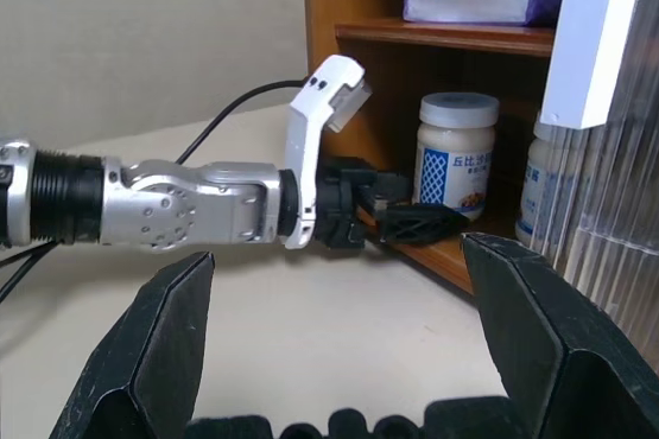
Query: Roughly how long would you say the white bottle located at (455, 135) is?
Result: Looks like 2.9 inches.
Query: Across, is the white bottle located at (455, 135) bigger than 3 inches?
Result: No.
